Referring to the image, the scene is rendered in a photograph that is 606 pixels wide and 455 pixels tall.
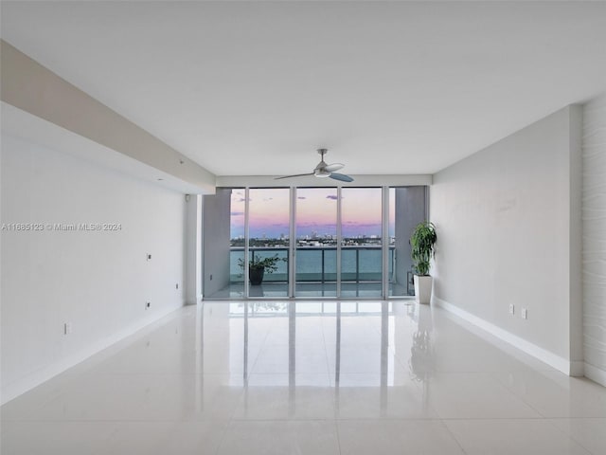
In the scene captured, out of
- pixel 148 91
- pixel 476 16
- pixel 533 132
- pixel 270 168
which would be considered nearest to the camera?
pixel 476 16

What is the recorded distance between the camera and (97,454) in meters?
2.23

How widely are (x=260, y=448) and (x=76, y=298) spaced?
2697 mm

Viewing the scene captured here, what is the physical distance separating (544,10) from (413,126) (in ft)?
6.77

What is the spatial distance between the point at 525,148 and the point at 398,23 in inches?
114

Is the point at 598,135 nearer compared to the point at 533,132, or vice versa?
the point at 598,135

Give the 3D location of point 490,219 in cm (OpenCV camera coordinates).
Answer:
(257, -11, 495)

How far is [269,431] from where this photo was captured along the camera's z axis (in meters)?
2.48

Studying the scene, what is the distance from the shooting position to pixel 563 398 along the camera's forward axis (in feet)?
9.74

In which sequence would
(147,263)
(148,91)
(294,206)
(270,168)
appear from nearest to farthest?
(148,91) → (147,263) → (270,168) → (294,206)

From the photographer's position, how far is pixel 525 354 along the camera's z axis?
4.03 metres

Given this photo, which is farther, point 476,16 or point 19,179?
point 19,179

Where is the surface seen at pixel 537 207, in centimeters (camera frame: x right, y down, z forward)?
(255, -22, 393)

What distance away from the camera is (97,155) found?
3.70 metres

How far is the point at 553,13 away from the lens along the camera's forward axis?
1.97m

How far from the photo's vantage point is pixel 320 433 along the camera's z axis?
2449mm

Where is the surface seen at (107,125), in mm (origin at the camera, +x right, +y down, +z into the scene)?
(-1831, -953, 3375)

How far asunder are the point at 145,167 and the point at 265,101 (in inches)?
76.6

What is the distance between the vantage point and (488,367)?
367cm

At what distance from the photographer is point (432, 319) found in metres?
5.71

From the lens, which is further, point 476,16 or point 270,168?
point 270,168

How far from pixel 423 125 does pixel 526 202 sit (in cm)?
149

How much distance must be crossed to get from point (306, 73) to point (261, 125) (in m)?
1.36
